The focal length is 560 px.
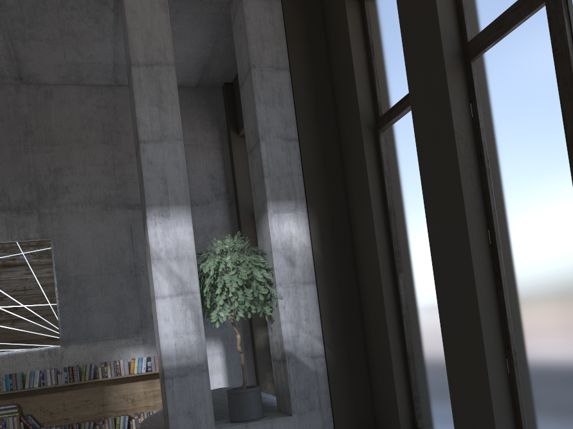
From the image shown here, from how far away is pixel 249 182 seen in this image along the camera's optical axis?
29.5 feet

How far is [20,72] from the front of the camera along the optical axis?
8.15 m

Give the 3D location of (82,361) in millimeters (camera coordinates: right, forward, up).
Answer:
(-2897, 7820, -2077)

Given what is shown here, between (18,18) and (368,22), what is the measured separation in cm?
412

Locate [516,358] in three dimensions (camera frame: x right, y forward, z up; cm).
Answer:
(158, 376, -98)

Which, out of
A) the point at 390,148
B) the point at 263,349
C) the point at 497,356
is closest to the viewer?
the point at 497,356

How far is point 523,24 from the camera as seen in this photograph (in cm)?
371

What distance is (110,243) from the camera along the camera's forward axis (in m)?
8.31

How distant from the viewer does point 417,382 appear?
4977 mm

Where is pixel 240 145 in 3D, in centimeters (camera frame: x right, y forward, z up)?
(-71, 908, 106)

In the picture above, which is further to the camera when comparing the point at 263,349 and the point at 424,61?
the point at 263,349

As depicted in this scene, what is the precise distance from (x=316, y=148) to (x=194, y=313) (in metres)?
2.06

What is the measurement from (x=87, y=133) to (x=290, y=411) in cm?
545

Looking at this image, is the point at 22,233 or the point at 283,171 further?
the point at 22,233

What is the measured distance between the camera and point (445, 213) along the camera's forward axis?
417cm

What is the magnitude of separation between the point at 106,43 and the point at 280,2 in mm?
2786

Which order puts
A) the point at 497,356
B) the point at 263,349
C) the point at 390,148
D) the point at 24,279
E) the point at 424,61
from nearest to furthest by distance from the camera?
the point at 497,356 < the point at 424,61 < the point at 390,148 < the point at 24,279 < the point at 263,349

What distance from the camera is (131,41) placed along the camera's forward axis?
5496 mm

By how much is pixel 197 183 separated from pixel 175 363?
14.3 feet

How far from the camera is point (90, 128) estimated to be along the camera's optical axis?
28.3 feet

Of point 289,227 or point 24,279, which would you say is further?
point 24,279

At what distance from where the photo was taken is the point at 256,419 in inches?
203

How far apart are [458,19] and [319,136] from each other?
1.92 metres
